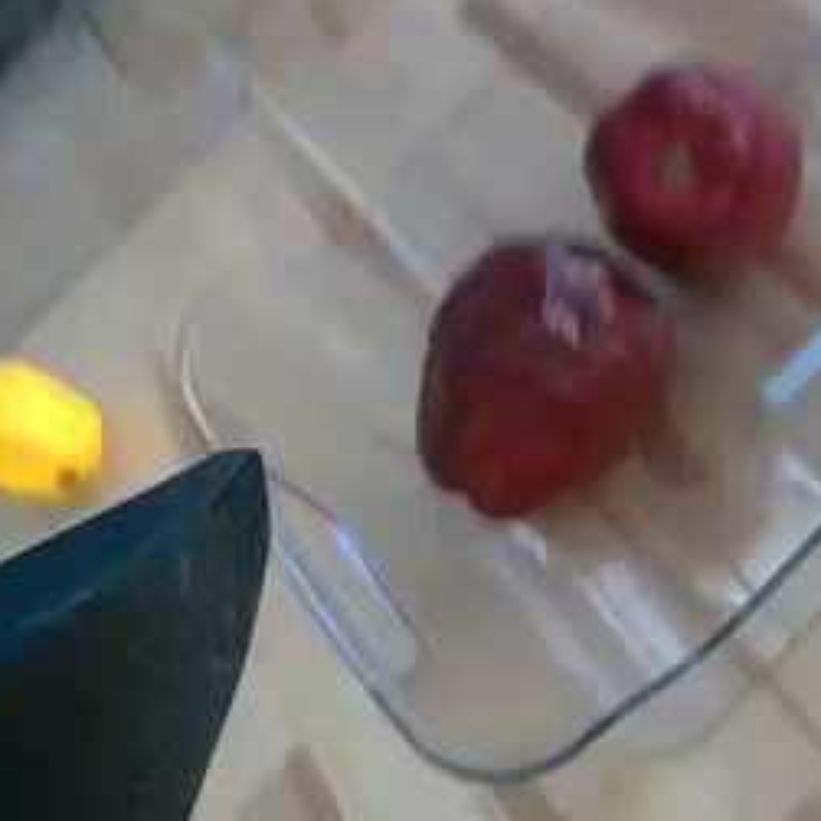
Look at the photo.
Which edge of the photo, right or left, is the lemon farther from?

right

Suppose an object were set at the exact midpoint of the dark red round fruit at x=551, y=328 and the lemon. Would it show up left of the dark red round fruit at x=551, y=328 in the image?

yes

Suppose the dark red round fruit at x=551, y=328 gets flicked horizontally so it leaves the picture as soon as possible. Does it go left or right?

right

